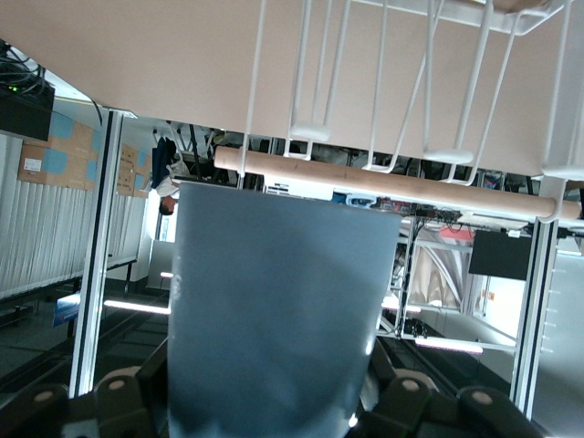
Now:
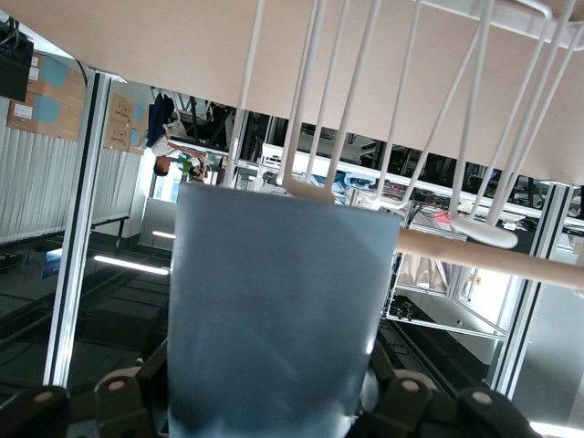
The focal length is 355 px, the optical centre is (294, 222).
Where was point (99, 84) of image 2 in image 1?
[112, 122]
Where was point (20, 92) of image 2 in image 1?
[43, 131]
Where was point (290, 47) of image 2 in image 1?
[284, 64]
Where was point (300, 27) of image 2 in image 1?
[292, 44]
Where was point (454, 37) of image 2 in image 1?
[422, 37]
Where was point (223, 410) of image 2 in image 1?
moved
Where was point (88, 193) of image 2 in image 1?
[105, 221]
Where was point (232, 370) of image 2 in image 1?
moved
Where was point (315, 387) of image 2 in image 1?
moved
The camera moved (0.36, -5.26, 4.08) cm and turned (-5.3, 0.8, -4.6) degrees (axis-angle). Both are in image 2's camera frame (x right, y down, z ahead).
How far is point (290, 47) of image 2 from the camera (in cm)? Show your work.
Match in image 1: (284, 64)
Lens distortion: small
Without the rotation = (284, 64) rotated by (5.3, -0.8, 4.6) degrees = (293, 22)
Shift in y = 22 - 47 = -25 px
Pixels from centre = 22 - 222 = -200 px
Depth = (focal length · move down - pixels from centre · move ahead) / shift = (355 · (-5.26) - (-200) · 4.08) / (-25) = (-1867.3 - (-816)) / (-25) = -1051.3 / (-25) = 42.1 cm
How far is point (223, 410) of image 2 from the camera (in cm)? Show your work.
Match in image 1: it moved, so can't triangulate
Depth by eye ≈ 10.5 cm
